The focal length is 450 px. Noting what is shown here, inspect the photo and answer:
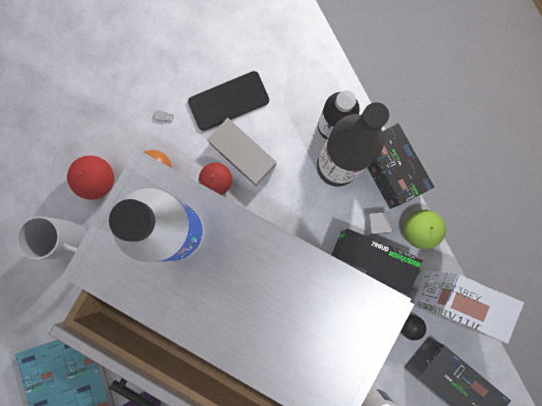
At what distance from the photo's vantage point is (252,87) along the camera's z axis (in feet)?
2.750

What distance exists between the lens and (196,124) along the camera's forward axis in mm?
838

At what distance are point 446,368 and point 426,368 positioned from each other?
3.0 cm

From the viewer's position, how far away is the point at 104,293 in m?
0.465

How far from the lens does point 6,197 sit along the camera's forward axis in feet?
2.692

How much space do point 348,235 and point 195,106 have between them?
1.197 feet

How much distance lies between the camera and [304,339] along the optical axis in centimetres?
46.0

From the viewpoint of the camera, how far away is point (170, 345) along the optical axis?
56.3 cm

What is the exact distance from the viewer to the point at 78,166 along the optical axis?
2.482 ft

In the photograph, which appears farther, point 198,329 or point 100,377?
point 100,377

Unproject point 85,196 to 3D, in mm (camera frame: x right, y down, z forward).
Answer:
(-320, -11, 769)

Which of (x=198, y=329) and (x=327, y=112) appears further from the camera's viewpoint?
(x=327, y=112)

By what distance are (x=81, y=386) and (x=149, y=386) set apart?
14.87 inches

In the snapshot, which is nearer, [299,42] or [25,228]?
[25,228]

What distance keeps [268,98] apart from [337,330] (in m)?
0.501

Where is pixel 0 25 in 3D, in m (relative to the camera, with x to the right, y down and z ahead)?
(-0.523, -0.344, 0.860)

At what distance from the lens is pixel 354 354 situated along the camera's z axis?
0.459 meters
